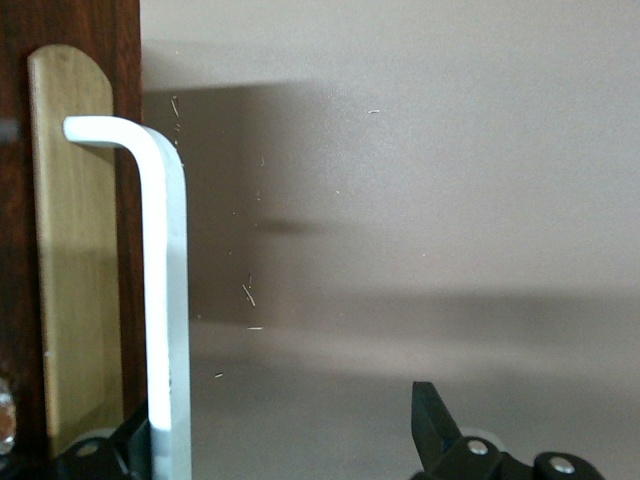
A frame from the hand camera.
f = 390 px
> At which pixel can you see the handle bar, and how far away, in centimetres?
165,290, 11.0 cm
